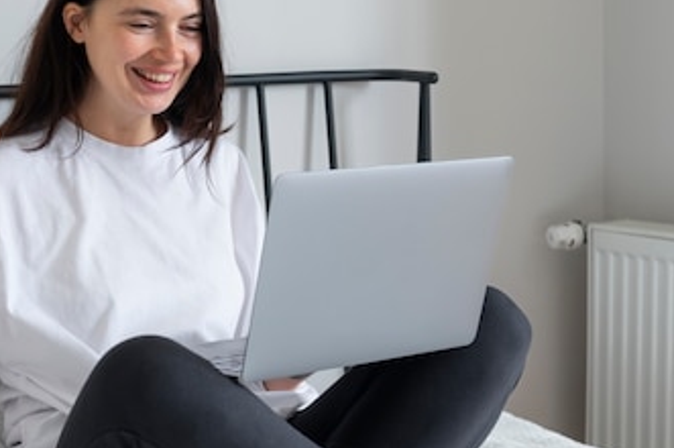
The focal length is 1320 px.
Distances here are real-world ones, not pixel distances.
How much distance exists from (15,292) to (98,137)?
0.23m

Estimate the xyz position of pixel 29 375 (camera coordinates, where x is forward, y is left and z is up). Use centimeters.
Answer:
(143, 34, -17)

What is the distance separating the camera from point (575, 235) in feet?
7.67

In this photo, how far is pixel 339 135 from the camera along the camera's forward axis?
2183 millimetres

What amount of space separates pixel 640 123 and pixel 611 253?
261mm

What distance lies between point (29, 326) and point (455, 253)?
1.51ft

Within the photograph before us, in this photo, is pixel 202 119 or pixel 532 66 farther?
pixel 532 66

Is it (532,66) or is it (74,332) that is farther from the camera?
(532,66)

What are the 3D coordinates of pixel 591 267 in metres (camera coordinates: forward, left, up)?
(2.33, -0.44, -0.08)

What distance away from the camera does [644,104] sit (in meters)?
2.37

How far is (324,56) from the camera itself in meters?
2.13

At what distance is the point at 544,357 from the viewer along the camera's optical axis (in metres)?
2.44

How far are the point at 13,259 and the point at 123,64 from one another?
25 centimetres

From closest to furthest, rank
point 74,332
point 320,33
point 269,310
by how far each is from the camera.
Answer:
point 269,310
point 74,332
point 320,33

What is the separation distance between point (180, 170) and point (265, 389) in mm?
281

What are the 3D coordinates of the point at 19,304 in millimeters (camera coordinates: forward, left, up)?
(1397, 340, -86)

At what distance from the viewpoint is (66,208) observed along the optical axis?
4.82 feet

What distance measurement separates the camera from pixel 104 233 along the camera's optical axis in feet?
4.82

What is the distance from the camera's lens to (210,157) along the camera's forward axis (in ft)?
5.26

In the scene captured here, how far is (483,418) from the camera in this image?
4.58 feet

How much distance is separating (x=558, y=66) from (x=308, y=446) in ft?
4.60

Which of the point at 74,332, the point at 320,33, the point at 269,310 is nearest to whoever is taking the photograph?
the point at 269,310

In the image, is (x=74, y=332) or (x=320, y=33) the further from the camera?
(x=320, y=33)
